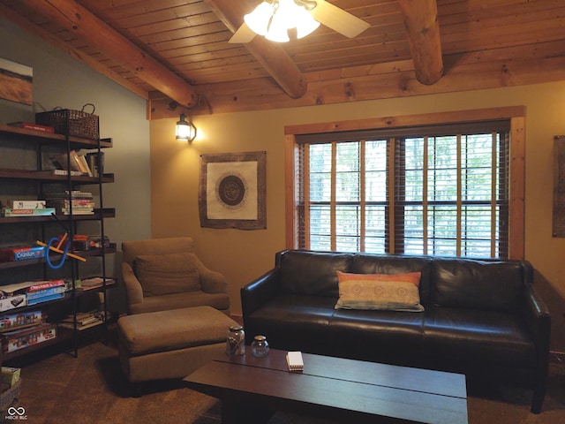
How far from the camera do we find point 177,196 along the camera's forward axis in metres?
4.48

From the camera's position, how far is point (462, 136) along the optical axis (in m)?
3.42

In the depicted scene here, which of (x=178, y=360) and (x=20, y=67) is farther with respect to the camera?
(x=20, y=67)

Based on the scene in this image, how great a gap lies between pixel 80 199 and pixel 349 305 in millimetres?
2419

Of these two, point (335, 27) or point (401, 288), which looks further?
point (401, 288)

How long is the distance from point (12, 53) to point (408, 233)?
370 centimetres

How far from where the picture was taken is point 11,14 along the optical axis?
3.10m

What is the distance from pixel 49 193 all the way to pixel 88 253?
67 centimetres

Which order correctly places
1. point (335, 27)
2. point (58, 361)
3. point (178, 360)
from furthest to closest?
point (58, 361)
point (178, 360)
point (335, 27)

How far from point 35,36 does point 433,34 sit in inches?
127

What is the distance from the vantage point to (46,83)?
3402 millimetres

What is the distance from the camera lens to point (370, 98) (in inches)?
143

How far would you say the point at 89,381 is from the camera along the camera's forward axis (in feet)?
9.14

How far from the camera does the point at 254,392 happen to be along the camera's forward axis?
72.0 inches

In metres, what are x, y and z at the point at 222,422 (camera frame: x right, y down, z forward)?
(-0.31, 1.08, 1.99)

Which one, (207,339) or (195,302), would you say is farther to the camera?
(195,302)

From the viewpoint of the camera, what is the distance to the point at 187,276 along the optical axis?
12.3 feet

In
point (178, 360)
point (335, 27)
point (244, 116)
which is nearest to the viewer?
point (335, 27)

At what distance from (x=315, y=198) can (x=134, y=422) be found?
251cm

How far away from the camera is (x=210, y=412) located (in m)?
2.38

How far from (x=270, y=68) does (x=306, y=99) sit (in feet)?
2.27

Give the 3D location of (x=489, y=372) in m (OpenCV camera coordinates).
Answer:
(1.28, 0.99, 2.41)

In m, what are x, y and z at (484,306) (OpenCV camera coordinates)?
(1.52, 0.71, 2.93)
